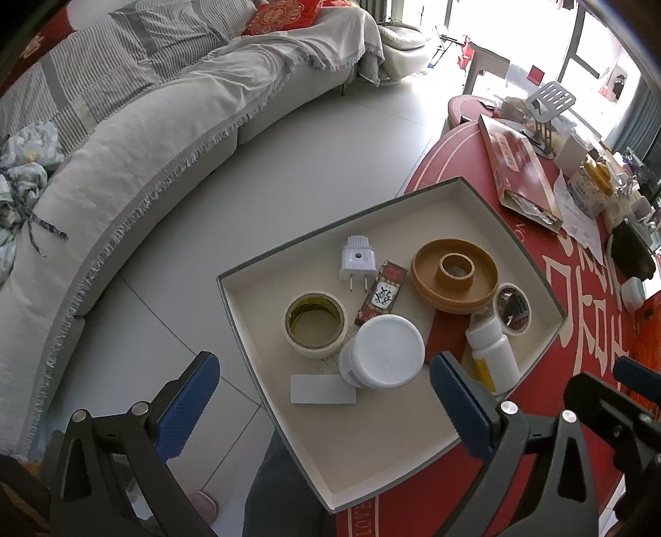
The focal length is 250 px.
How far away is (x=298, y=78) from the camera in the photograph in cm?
73.1

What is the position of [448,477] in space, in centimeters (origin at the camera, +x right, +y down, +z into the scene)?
(10.7, 16.7, 15.0)

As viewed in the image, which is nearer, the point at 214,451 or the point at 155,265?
the point at 214,451

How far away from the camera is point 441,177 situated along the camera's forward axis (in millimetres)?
298

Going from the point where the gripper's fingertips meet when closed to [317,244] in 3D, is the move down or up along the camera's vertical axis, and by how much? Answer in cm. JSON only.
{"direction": "up", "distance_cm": 6.8}

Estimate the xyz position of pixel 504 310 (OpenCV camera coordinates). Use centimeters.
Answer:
(16.2, 2.5, 18.6)

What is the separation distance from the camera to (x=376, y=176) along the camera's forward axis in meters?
0.927

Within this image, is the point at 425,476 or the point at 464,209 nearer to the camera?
the point at 425,476

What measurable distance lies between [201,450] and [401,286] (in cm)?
67.2

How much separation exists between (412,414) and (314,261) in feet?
0.519

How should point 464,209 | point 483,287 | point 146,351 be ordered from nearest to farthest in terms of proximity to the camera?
point 483,287, point 464,209, point 146,351

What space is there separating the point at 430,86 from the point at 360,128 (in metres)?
1.109

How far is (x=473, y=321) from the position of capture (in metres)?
0.204

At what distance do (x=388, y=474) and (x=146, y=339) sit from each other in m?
0.769

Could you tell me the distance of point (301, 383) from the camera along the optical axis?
7.13 inches

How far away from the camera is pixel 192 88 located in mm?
482

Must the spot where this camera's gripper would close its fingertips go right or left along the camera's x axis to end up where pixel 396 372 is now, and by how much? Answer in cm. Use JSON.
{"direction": "right", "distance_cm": 3.6}

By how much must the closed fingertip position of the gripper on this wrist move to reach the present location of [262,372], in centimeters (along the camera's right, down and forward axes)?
(-4.8, 3.6, 5.6)

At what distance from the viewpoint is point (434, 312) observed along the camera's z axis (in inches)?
8.38

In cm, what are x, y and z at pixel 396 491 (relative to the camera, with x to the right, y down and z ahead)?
(5.9, 17.1, 14.9)

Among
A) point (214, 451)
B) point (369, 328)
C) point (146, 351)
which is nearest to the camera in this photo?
point (369, 328)

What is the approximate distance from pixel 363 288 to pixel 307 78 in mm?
1007

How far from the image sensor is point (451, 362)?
9.2cm

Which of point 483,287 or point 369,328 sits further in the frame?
point 483,287

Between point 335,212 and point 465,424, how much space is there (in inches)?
32.26

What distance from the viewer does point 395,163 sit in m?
0.971

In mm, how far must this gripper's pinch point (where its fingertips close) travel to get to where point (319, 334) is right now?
70
